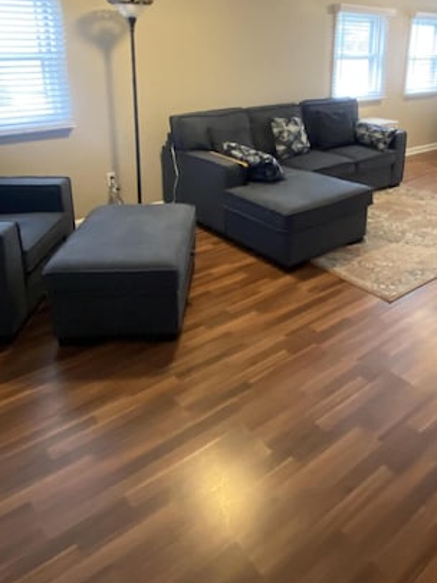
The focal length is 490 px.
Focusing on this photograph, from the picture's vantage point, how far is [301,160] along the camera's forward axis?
4.29m

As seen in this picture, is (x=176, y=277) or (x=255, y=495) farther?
(x=176, y=277)

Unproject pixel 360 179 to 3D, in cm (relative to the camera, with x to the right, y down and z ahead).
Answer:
(137, -109, 448)

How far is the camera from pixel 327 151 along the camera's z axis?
4563 millimetres

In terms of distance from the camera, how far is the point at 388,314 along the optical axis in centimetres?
285

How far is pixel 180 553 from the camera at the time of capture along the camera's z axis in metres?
1.78

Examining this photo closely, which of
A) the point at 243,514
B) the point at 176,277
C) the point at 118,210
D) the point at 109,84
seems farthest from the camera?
the point at 109,84

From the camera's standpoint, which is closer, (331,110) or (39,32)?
(39,32)

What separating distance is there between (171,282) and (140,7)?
2139mm

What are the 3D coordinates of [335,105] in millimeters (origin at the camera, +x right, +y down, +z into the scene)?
(1218, -1933, 4714)

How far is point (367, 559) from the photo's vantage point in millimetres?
1694

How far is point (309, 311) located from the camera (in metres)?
2.92

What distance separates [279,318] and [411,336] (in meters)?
0.73

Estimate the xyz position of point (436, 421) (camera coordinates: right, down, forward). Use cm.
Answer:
(93, 52, 213)

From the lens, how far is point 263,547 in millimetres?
1764

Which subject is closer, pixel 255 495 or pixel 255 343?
pixel 255 495

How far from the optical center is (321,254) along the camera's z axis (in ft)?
11.4

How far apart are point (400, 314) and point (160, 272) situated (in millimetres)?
1396

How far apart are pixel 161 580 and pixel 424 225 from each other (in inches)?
129

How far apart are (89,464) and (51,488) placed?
0.47 feet

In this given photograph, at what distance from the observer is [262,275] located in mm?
3341

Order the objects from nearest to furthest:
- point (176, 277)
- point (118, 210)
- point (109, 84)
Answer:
point (176, 277) → point (118, 210) → point (109, 84)

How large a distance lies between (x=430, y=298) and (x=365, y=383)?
3.11 feet
